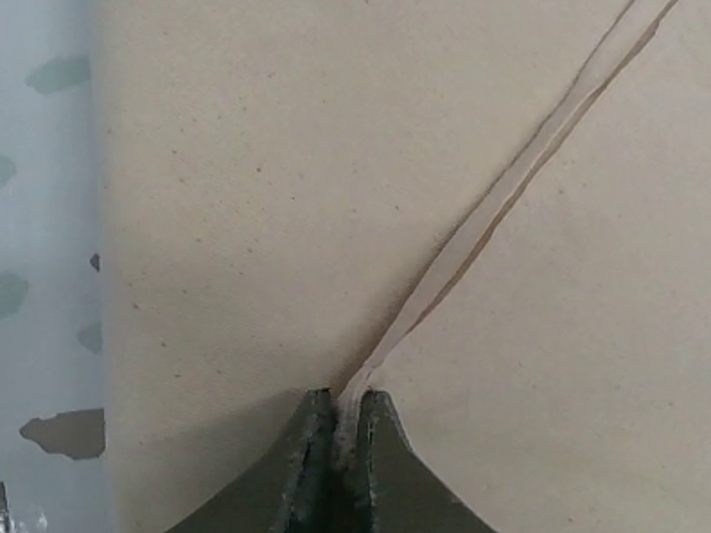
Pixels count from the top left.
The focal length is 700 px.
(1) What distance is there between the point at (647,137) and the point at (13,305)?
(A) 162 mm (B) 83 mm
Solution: (A) 162 mm
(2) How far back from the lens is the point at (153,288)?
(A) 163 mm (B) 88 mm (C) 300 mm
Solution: (A) 163 mm
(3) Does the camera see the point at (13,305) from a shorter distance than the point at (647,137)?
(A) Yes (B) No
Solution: (A) Yes
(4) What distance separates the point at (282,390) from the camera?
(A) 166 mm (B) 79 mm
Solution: (A) 166 mm
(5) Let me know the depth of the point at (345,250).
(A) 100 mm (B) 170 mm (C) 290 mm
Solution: (B) 170 mm
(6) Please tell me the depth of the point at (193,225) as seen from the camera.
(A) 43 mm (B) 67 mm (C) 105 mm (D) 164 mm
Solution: (D) 164 mm
